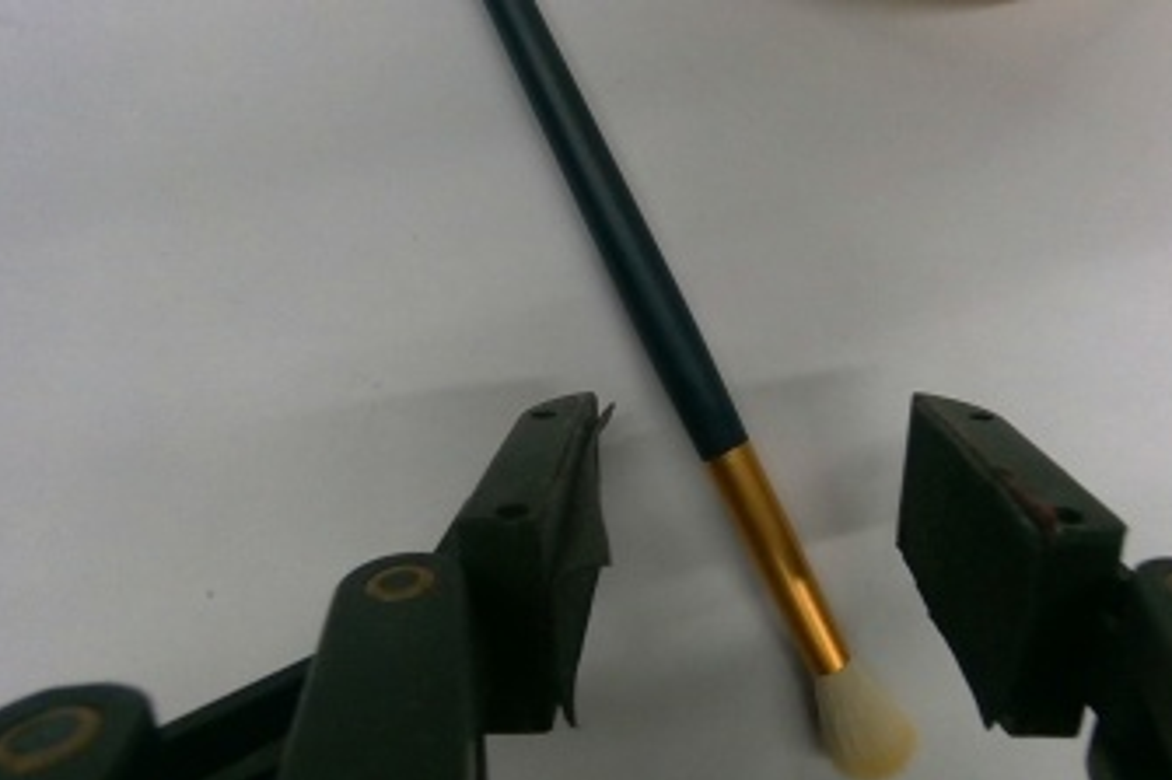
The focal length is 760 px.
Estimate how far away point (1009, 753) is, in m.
0.122
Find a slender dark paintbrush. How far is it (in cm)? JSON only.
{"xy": [865, 725], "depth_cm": 11.6}
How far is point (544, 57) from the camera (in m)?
0.108
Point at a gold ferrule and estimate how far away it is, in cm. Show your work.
Location: (736, 473)
Edges: (728, 451), (831, 669)
Apparent size = sqrt((831 - 728)^2 + (669 - 451)^2) = 241 px
Physical size: about 3.7 cm
Depth = focal length * physical size / apparent size = 760 * 3.7 / 241 = 11.7 cm
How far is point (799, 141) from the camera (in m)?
0.116
